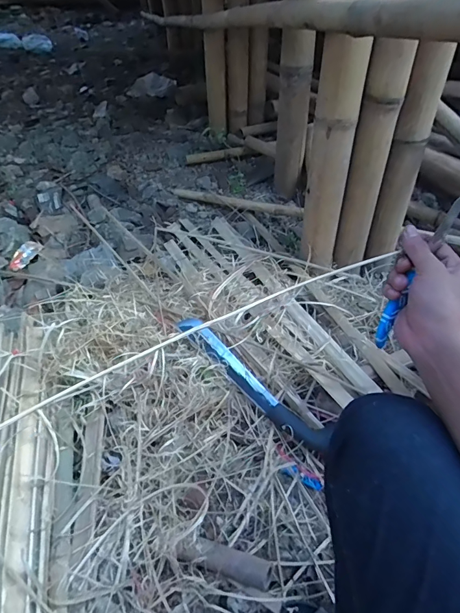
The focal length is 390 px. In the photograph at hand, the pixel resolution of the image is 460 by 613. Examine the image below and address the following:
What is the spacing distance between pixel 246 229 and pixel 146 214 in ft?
1.182

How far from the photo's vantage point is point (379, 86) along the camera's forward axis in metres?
0.723

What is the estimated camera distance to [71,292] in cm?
88.6

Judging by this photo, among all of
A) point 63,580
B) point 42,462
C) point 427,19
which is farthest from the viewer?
point 42,462

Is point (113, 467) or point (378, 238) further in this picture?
point (378, 238)

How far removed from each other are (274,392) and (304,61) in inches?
36.17

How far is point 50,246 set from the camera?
116.7 centimetres

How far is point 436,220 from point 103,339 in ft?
3.400

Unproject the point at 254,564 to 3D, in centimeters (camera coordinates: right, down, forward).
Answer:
(3.5, 37.2, 56.5)

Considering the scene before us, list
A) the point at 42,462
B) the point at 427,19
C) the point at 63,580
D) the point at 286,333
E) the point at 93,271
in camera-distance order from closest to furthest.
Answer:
the point at 427,19 → the point at 63,580 → the point at 42,462 → the point at 286,333 → the point at 93,271

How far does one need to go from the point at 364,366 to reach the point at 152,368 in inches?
16.41

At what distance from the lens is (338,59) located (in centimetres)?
67.9

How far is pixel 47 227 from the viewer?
121.8 cm

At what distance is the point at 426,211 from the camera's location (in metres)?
1.205

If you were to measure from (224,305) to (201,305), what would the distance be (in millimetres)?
57

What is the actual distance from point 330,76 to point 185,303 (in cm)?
54.2

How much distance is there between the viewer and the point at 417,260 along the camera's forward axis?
0.389 metres

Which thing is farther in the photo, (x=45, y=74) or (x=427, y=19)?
(x=45, y=74)

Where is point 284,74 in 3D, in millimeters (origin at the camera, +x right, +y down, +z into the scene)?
(162, -692, 1136)

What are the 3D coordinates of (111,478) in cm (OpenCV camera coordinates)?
(-21.2, 30.6, 69.6)

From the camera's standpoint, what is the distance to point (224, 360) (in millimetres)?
790

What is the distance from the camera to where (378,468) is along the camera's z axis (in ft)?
1.144

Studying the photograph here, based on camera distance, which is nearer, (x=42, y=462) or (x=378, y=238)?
(x=42, y=462)
